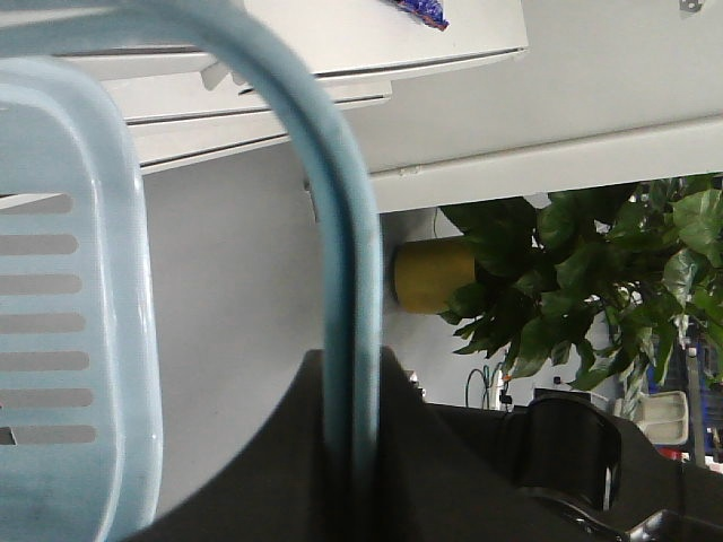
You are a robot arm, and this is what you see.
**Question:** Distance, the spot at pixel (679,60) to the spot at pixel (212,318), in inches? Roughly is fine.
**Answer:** 43 inches.

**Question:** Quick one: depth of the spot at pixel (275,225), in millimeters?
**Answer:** 1572 millimeters.

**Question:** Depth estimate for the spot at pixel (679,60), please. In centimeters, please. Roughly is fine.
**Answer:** 96 centimeters.

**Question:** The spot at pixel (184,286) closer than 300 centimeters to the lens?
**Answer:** Yes.

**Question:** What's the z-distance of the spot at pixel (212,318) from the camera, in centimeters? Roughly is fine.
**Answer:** 134 centimeters.

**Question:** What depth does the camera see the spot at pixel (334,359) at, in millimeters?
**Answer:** 89 millimeters.

